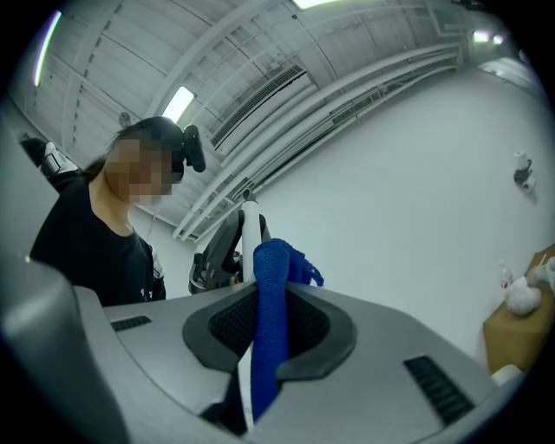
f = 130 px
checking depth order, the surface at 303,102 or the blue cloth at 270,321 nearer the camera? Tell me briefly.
the blue cloth at 270,321
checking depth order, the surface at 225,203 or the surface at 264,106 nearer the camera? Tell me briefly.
the surface at 264,106
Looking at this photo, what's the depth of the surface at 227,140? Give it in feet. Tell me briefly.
Roughly 4.3 feet.
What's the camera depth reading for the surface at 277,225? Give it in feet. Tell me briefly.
Its depth is about 4.2 feet.
